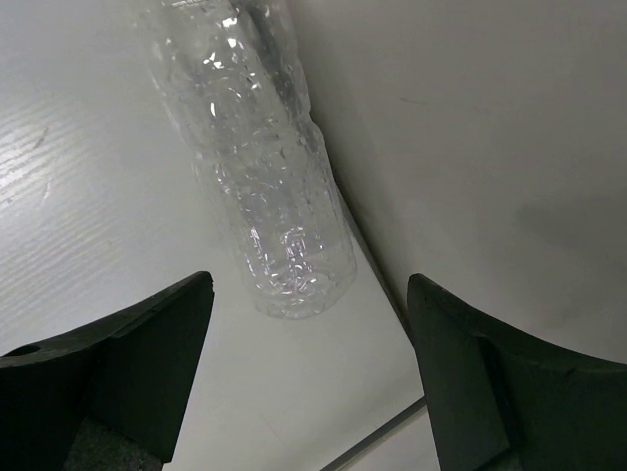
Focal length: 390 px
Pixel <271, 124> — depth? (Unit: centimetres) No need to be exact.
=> I'd say 17 centimetres.
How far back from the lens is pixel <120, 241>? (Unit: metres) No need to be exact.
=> About 0.21 metres.
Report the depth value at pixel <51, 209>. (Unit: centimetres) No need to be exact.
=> About 20 centimetres.
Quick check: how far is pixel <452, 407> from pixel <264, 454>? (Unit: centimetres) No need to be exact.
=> About 26 centimetres.
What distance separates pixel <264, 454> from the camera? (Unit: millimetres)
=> The depth is 307 millimetres.
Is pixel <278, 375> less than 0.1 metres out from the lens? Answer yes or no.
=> No
